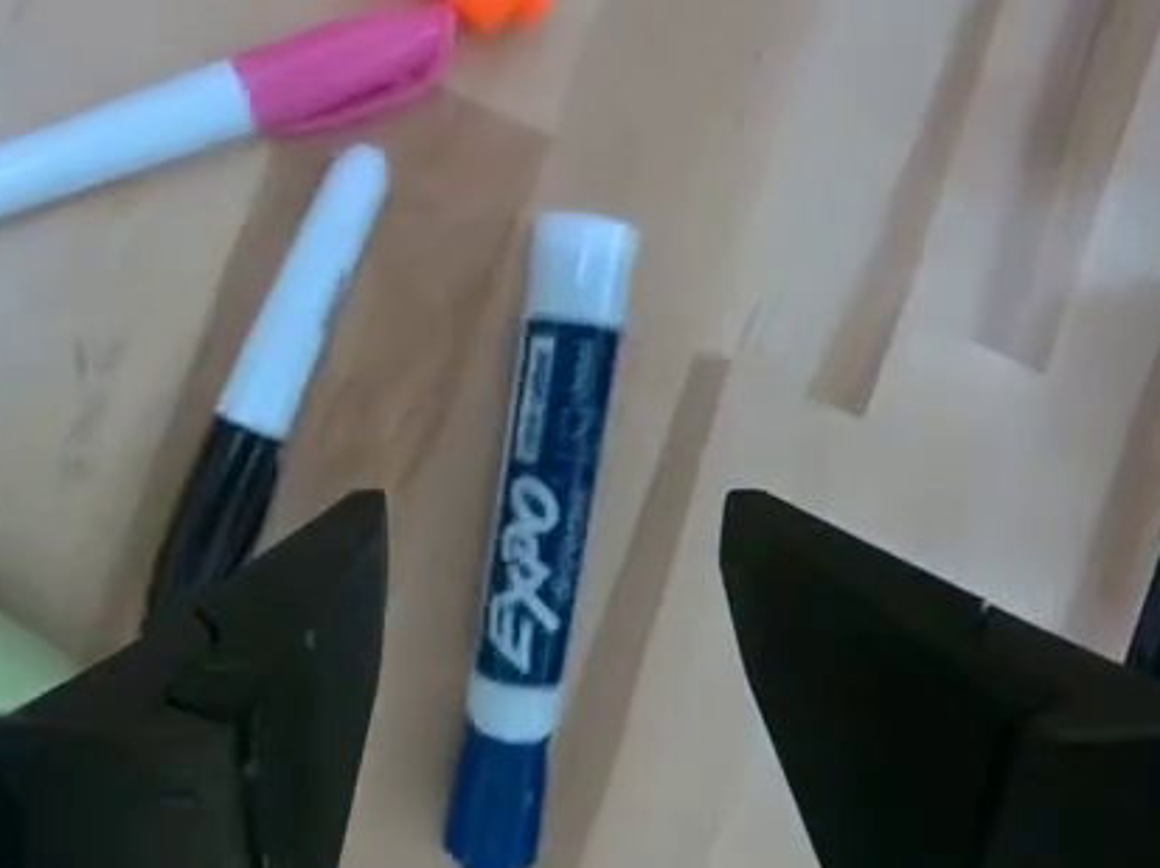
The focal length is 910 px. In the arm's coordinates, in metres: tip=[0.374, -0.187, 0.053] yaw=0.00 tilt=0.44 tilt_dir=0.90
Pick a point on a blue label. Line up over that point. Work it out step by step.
Blue label: pixel (560, 394)
Going straight down, the gripper lands at: (443, 482)
Offset right in the picture: about 0.017 m
Offset up in the picture: about 0.016 m
Picture right, in the arm's axes = (cos(yaw), sin(yaw)) = (cos(0.00), sin(0.00)) = (1.000, 0.000)
Picture up, in the arm's axes = (-sin(yaw), cos(yaw)) = (0.000, 1.000)
Move = offset right * picture right + offset up * picture up = 0.017 * (1.000, 0.000) + 0.016 * (0.000, 1.000) = (0.017, 0.016) m
New position = tip + move = (0.374, -0.187) + (0.017, 0.016) = (0.391, -0.171) m
Length of the move = sqrt(0.017^2 + 0.016^2) = 0.023 m
Lined up already (within 0.02 m)? 0.023 >= 0.02, so no
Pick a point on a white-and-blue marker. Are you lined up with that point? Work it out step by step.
White-and-blue marker: pixel (582, 245)
Going straight down, the gripper lands at: (443, 482)
Offset right in the picture: about 0.021 m
Offset up in the picture: about 0.042 m
Picture right, in the arm's axes = (cos(yaw), sin(yaw)) = (cos(0.00), sin(0.00)) = (1.000, 0.000)
Picture up, in the arm's axes = (-sin(yaw), cos(yaw)) = (0.000, 1.000)
Move = offset right * picture right + offset up * picture up = 0.021 * (1.000, 0.000) + 0.042 * (0.000, 1.000) = (0.021, 0.042) m
New position = tip + move = (0.374, -0.187) + (0.021, 0.042) = (0.395, -0.145) m
Length of the move = sqrt(0.021^2 + 0.042^2) = 0.047 m
Lined up (within 0.02 m)? 0.047 >= 0.02, so no
